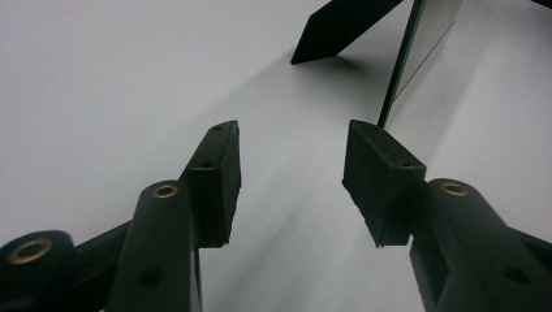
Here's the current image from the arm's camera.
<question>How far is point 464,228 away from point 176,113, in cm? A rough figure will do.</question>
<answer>17</answer>
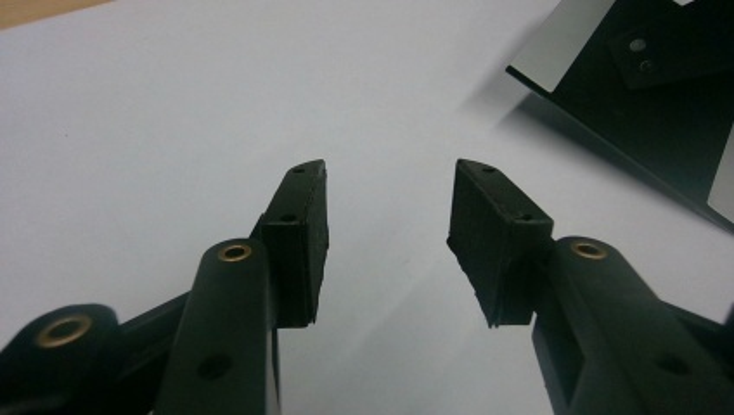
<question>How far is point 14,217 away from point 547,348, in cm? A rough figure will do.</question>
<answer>21</answer>
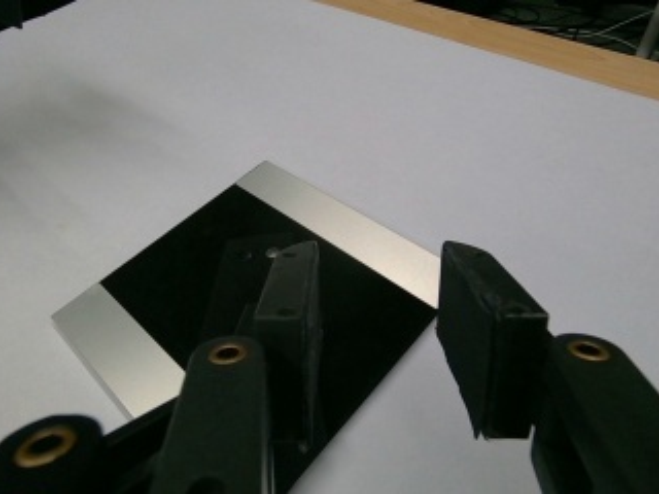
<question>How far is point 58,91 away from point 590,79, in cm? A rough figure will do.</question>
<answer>46</answer>
